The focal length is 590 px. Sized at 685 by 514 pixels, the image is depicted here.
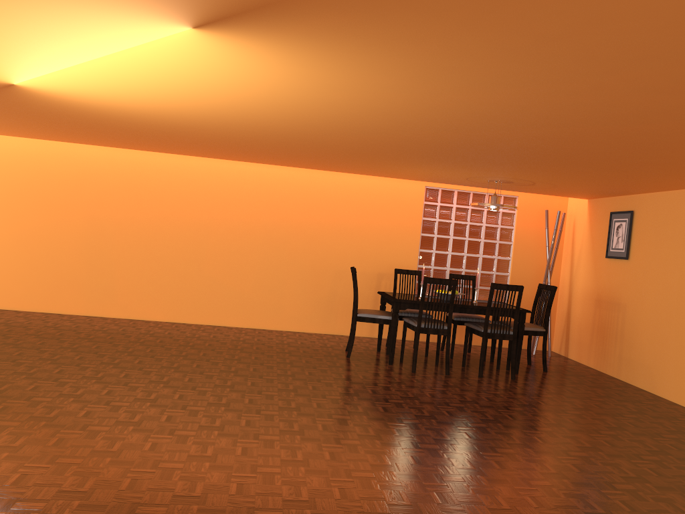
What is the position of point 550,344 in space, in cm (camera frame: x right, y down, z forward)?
(225, 94, 640)

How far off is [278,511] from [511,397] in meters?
2.62

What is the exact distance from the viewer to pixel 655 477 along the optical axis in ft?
9.78

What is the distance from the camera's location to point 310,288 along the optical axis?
6427 mm

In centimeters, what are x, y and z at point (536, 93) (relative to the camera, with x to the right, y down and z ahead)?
(80, -67, 244)

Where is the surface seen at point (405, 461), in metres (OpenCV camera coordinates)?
(0.30, 0.99, 2.87)

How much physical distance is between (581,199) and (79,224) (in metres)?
5.33

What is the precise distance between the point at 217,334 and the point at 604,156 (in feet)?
12.5

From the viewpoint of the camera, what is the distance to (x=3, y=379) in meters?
3.59

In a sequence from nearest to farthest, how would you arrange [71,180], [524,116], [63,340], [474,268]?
[524,116]
[63,340]
[71,180]
[474,268]

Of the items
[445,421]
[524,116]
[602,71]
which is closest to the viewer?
[602,71]

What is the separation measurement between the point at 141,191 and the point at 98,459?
4.08 m

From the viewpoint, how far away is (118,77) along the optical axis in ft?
9.41

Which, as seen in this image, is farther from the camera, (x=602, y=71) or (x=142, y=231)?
(x=142, y=231)

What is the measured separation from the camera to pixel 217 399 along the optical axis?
360 centimetres

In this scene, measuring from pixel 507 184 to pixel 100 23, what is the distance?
431 centimetres

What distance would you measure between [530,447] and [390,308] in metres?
3.35

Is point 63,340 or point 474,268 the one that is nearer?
point 63,340

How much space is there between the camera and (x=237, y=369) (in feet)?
14.6

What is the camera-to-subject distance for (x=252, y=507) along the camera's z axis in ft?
7.35

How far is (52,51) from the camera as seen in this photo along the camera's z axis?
8.25 ft

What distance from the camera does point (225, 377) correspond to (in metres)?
4.15

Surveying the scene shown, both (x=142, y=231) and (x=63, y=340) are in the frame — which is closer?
(x=63, y=340)
